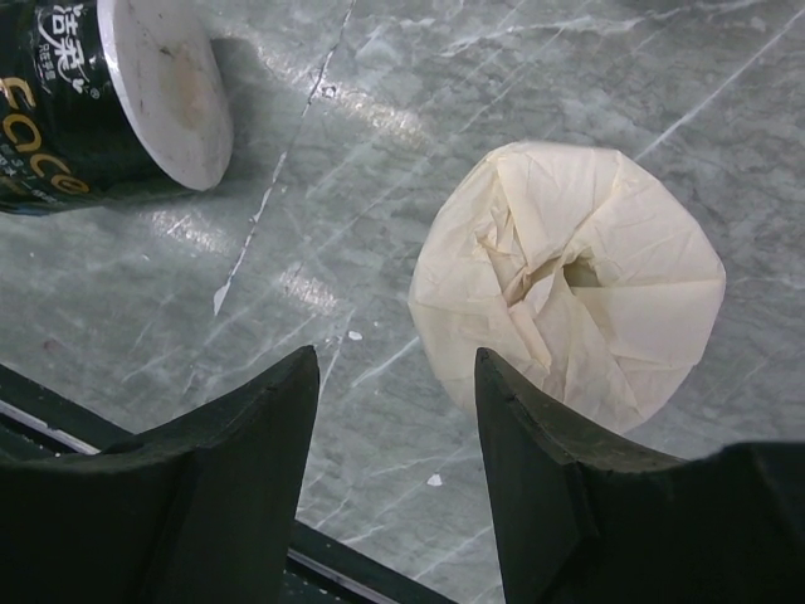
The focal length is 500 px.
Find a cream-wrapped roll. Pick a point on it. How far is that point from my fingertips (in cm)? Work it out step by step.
Where the fingertips would meet: at (394, 360), depth: about 14.9 cm
Cream-wrapped roll: at (562, 263), depth: about 18.0 cm
Ahead = object depth - fingertip depth = 18.0 - 14.9 = 3.1 cm
Right of the fingertips: about 6.0 cm
Down from the fingertips: about -3.1 cm
Distance = sqrt(ahead^2 + right^2 + down^2) = sqrt(3.1^2 + 6.0^2 + (-3.1)^2) = 7.4 cm
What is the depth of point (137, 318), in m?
0.31
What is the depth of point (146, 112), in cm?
20.5
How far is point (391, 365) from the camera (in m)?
0.30
